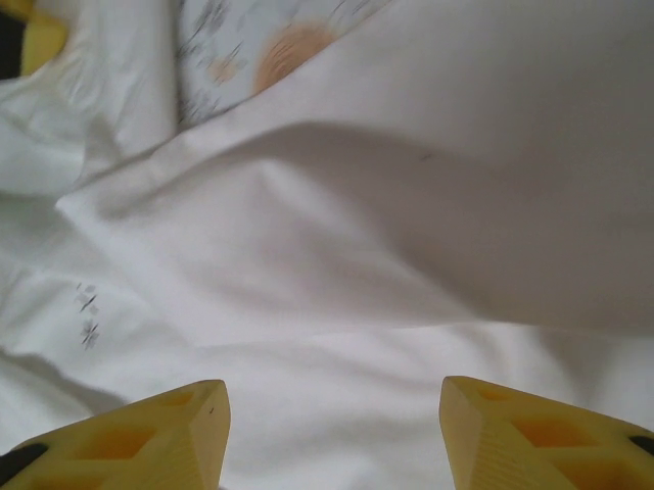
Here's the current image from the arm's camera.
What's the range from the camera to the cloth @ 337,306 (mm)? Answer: about 153 millimetres
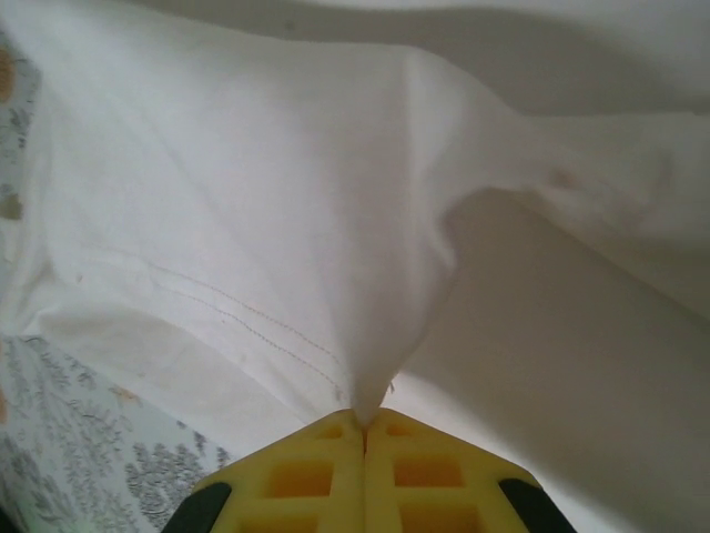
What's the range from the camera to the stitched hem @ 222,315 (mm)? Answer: about 152 millimetres
